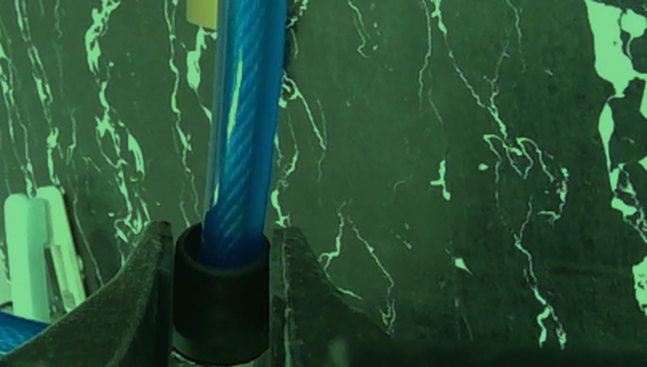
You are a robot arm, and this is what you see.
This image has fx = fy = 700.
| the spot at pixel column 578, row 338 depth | 0.260 m |
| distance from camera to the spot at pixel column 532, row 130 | 0.251 m |
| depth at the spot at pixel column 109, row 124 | 0.449 m |
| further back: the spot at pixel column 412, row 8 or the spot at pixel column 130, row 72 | The spot at pixel column 130, row 72 |
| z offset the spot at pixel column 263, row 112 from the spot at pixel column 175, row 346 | 0.031 m |
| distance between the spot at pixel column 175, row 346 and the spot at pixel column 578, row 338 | 0.205 m |
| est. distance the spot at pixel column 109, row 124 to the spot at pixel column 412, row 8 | 0.252 m |
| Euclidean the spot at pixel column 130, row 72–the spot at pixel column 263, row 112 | 0.317 m |
